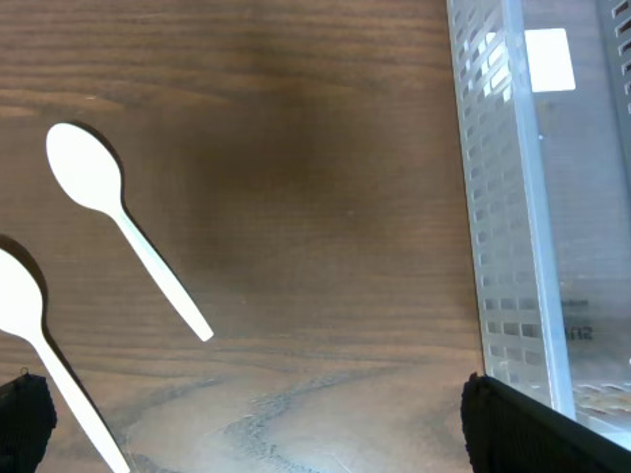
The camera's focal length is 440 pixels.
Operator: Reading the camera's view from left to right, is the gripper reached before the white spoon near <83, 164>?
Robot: no
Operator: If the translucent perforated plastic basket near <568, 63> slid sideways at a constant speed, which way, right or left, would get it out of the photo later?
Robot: left
